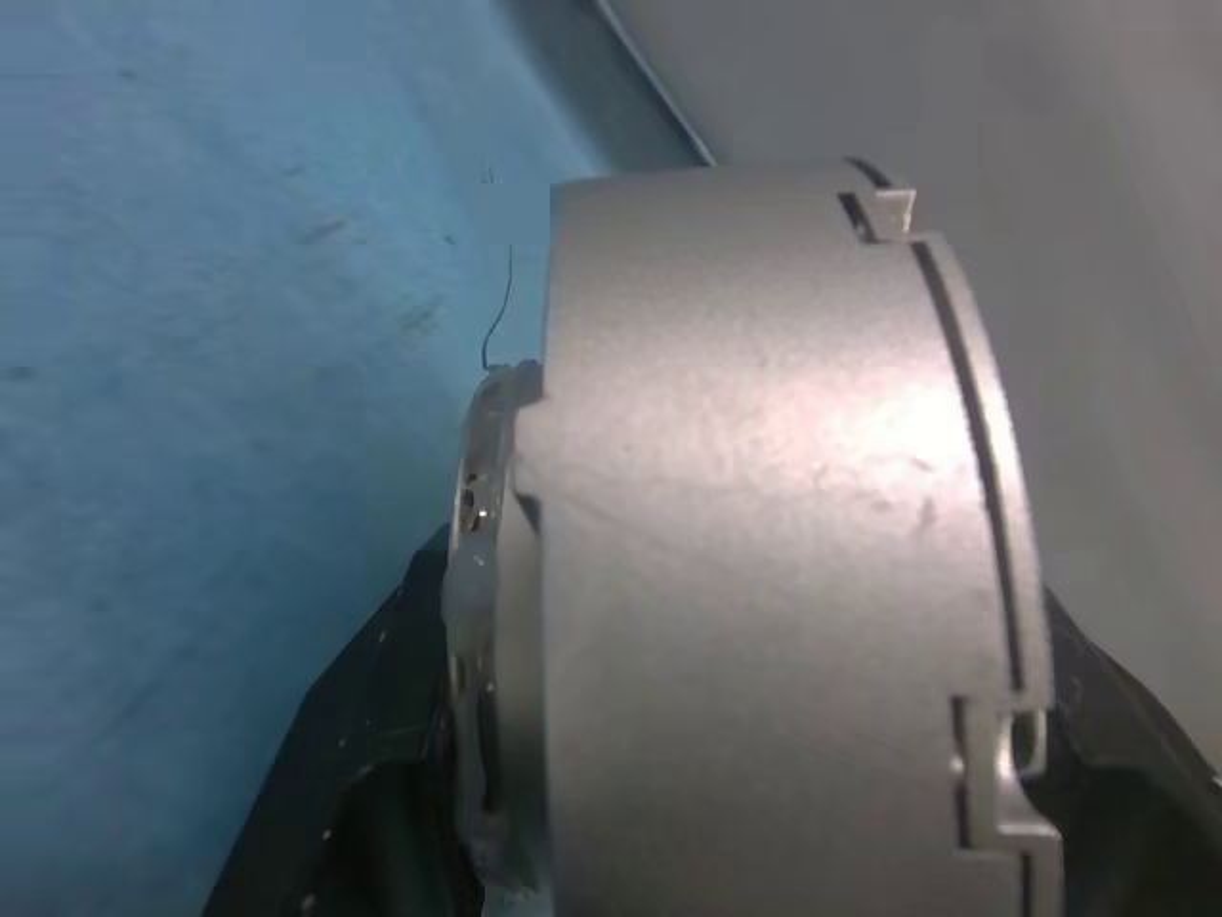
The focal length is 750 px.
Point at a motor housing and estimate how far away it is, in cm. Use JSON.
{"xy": [764, 553], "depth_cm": 5.7}
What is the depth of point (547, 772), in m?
0.057
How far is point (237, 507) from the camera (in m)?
0.105
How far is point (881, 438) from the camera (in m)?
0.061
